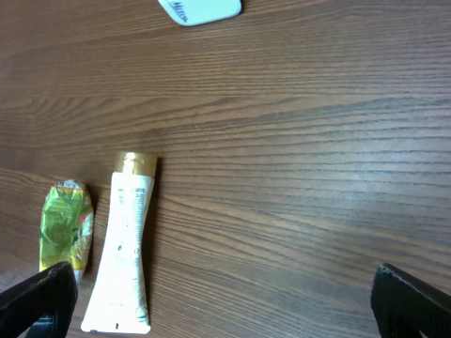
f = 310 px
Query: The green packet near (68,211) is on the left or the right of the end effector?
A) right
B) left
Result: B
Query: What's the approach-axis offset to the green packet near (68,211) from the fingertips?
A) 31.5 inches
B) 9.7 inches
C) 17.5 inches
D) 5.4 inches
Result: B
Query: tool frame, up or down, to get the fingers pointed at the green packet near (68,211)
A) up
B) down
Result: B
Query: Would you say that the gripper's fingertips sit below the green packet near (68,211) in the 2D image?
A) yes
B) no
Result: A
